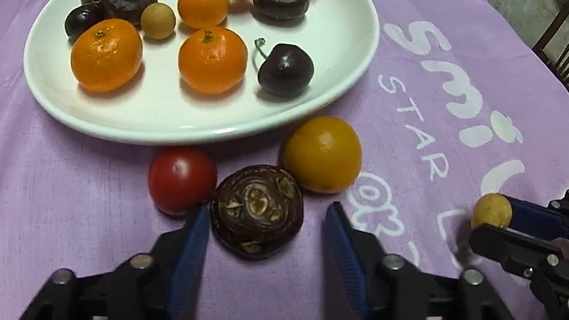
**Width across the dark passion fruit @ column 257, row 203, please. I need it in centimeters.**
4.0 centimeters

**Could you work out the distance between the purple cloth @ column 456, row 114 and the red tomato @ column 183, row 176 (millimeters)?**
189 millimeters

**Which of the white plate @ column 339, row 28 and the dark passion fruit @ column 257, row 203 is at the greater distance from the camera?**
the white plate

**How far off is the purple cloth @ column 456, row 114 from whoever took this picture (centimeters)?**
17.5 centimeters

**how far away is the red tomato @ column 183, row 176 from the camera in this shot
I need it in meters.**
0.109 meters

